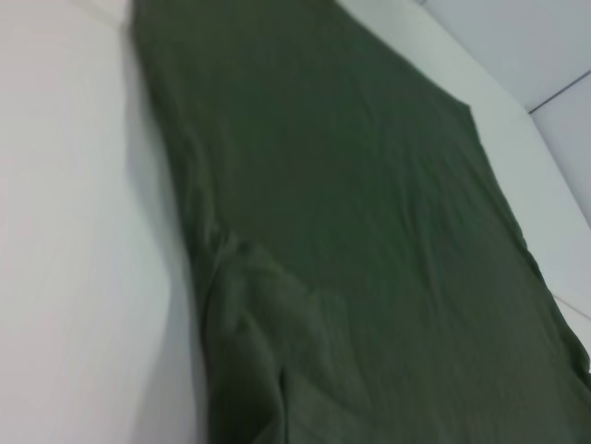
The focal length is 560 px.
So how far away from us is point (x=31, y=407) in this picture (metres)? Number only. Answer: 0.184
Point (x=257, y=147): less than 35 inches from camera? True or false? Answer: True
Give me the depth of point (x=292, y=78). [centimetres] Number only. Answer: 45.2
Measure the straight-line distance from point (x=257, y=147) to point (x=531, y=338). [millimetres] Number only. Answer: 324
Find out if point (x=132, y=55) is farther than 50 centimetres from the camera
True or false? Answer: False
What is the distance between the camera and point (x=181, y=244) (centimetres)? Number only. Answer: 27.2
